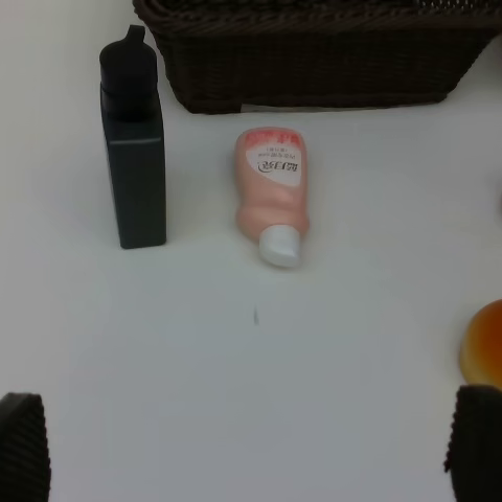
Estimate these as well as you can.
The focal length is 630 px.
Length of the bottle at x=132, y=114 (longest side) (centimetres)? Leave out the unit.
14.1

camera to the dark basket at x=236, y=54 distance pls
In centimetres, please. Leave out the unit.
47.4

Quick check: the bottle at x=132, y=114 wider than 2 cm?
Yes.

